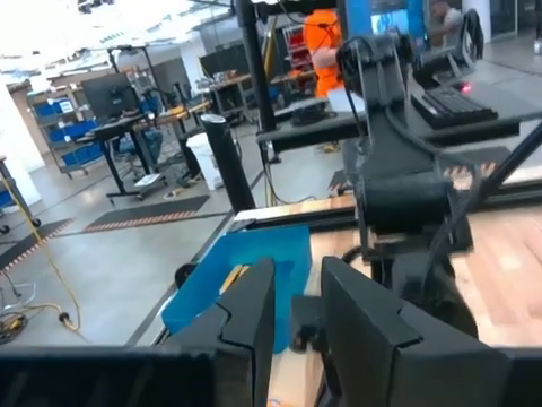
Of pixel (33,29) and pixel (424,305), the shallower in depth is pixel (424,305).
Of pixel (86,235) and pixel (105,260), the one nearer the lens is pixel (105,260).
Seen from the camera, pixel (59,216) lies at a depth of 4.68 m.
